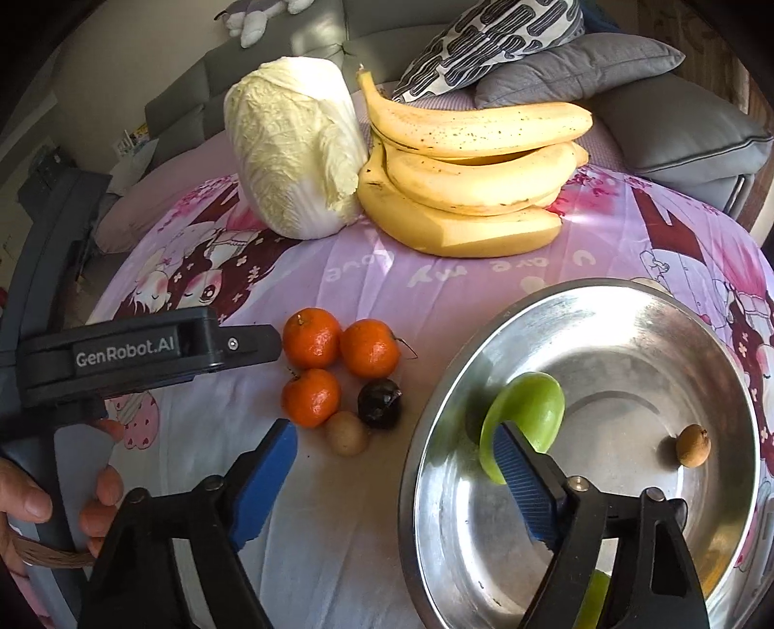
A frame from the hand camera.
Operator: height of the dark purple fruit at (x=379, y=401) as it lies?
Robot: 1.8 centimeters
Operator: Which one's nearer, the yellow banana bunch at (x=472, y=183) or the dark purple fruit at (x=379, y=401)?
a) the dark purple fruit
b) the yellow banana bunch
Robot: a
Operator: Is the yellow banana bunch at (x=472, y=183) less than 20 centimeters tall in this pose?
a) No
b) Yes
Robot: b
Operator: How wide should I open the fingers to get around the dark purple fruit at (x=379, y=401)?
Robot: 2.4 centimeters
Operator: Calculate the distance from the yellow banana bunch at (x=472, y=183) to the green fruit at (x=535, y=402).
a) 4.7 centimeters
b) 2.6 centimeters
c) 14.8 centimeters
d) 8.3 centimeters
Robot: c
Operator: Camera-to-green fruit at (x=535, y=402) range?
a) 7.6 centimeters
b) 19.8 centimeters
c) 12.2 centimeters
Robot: c
